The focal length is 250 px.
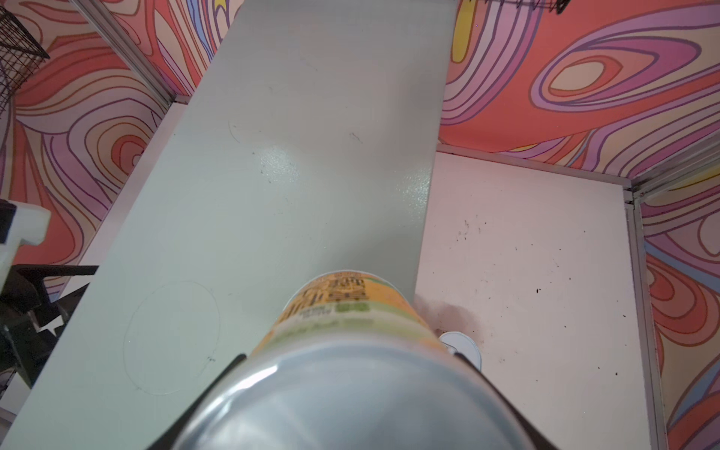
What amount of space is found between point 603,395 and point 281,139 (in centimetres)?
61.4

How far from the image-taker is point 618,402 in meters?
0.41

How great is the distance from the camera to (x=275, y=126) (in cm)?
20.3

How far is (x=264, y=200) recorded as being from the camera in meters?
0.18

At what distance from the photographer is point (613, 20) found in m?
0.35

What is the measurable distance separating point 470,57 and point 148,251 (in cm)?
53.0

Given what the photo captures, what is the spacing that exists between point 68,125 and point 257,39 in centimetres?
60.9

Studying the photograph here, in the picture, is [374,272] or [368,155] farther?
[368,155]

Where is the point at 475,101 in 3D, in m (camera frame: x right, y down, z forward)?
(0.262, -0.231, 0.505)

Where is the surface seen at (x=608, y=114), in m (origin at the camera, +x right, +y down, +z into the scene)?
(0.476, -0.184, 0.454)

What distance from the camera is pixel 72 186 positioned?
0.58 m

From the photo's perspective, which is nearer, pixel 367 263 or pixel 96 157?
pixel 367 263

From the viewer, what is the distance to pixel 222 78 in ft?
0.74

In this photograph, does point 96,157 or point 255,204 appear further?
point 96,157

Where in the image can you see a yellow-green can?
(342,311)

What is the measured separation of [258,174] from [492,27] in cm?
44.0

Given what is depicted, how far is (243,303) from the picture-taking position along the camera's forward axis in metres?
0.16

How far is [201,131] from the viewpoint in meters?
0.21
